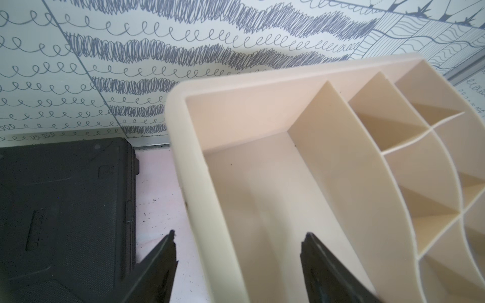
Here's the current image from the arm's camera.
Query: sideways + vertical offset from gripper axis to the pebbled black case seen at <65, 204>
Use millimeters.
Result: Left 227 millimeters and down 75 millimeters
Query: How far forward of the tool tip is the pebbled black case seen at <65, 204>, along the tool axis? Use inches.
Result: ~4.1 inches
